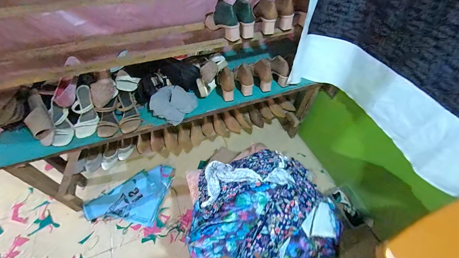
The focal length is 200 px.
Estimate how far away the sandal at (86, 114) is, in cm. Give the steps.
Edge pixels: (81, 85), (88, 136)
True span ≈ 22.3 cm
Span in pixels = √((88 − 81)² + (136 − 85)²) = 51 px
Depth = focal length × true span / span in pixels = 200 × 22.3 / 51 = 87.5 cm
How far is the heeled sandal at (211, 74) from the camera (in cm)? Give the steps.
Edge pixels: (222, 55), (201, 97)
True span ≈ 22.5 cm
Span in pixels = √((222 − 201)² + (97 − 55)²) = 47 px
Depth = focal length × true span / span in pixels = 200 × 22.5 / 47 = 95.7 cm
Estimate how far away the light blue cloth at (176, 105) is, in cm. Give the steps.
Edge pixels: (153, 94), (190, 112)
True span ≈ 18.9 cm
Span in pixels = √((190 − 153)² + (112 − 94)²) = 41 px
Depth = focal length × true span / span in pixels = 200 × 18.9 / 41 = 92.2 cm
